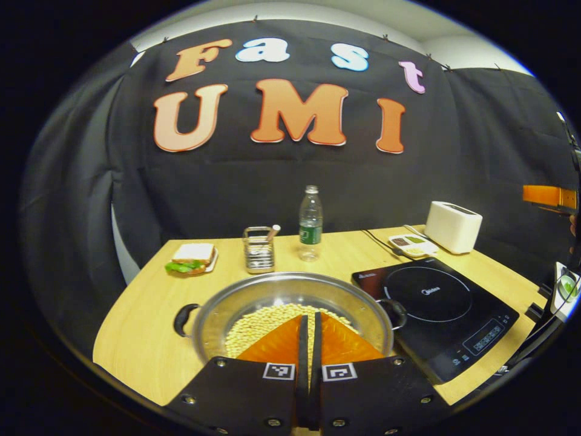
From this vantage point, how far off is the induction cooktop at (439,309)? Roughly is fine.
0.22 m.

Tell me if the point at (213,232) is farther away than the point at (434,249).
Yep.

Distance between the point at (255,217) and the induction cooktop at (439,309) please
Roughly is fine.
0.69 m.

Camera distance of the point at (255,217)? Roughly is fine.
0.76 m.

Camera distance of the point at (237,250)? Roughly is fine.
0.60 m.

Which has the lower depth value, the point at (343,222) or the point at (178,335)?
The point at (178,335).

